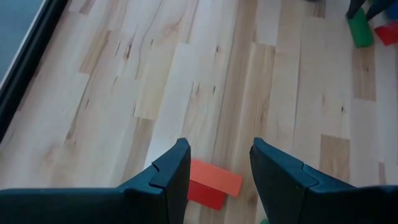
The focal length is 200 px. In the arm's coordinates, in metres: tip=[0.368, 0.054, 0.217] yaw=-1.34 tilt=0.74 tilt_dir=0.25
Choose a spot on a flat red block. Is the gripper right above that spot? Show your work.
Flat red block: pixel (206, 195)
Spot straight below the gripper: (211, 177)
Gap right in the image: about -0.006 m
Gap up in the image: about -0.023 m
Image right, in the arm's axes = (cos(yaw), sin(yaw)) = (cos(-1.34), sin(-1.34)) = (0.229, -0.973)
Image up, in the arm's axes = (-sin(yaw), cos(yaw)) = (0.973, 0.229)
Move = gap right * image right + gap up * image up = -0.006 * (0.229, -0.973) + (-0.023) * (0.973, 0.229) = (-0.024, 0.001) m
New position = tip + move = (0.368, 0.054) + (-0.024, 0.001) = (0.344, 0.055) m
Length of the move = sqrt((-0.024)^2 + 0.001^2) = 0.024 m
Lined up (within 0.02 m)? 0.024 >= 0.02, so no
